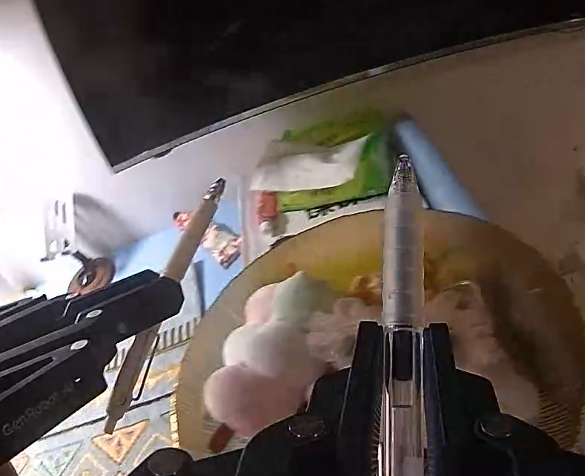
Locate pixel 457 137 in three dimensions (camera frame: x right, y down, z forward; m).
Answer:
(0.229, -0.142, 0.604)

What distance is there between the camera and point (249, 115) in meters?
0.450

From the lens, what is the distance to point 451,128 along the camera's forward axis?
1.953 ft

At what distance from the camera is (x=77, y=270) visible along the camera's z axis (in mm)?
676

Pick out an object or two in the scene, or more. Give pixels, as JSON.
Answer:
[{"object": "clear pen", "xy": [399, 247]}]

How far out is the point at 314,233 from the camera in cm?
36.0

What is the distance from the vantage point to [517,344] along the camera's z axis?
0.281 metres

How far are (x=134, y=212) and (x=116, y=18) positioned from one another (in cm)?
31.2

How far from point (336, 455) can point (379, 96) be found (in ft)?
1.750

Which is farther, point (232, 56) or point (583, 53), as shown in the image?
point (583, 53)

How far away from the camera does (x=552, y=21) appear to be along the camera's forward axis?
0.398 m

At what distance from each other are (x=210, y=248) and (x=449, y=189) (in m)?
0.304

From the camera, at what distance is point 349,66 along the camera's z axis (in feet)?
1.395

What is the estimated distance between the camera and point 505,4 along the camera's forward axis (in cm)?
38.8

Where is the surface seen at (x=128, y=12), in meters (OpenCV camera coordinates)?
(-0.164, -0.201, 0.372)

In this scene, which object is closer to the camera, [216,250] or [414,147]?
[414,147]

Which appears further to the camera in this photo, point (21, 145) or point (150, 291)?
point (21, 145)

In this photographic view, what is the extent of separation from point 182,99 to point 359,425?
405 mm
